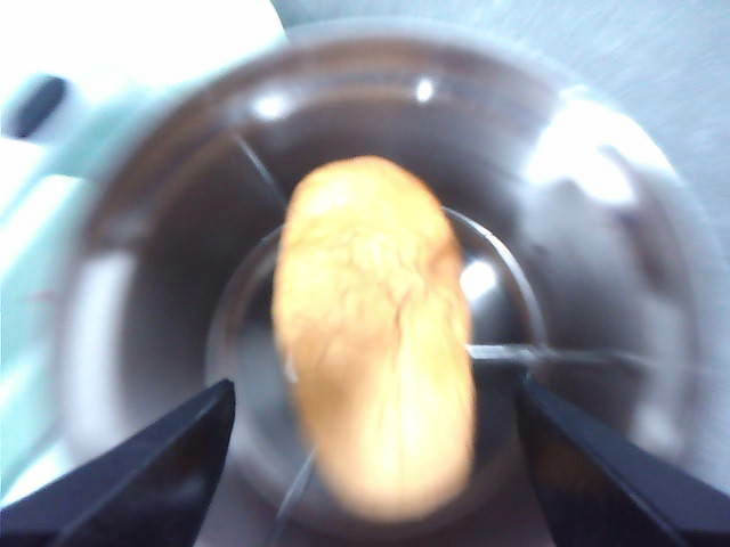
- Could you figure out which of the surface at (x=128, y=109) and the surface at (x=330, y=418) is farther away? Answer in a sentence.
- Between the surface at (x=330, y=418) and the surface at (x=128, y=109), the one that lies farther from the camera is the surface at (x=128, y=109).
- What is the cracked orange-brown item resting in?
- A shiny, round metal bowl.
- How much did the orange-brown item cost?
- Can't tell from the photo.
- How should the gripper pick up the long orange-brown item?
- Gently, across its narrow sides.
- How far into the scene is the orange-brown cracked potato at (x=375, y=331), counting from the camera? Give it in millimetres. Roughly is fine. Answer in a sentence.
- Judging by eye, the orange-brown cracked potato at (x=375, y=331) is 126 millimeters from the camera.
